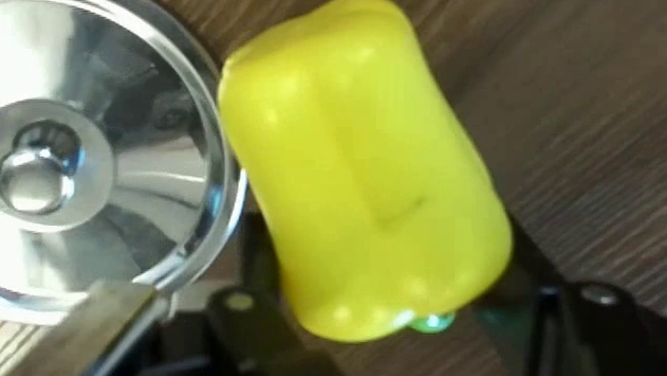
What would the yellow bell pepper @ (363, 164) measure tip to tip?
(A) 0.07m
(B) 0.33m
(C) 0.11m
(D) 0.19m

A

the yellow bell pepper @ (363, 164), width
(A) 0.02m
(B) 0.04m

B

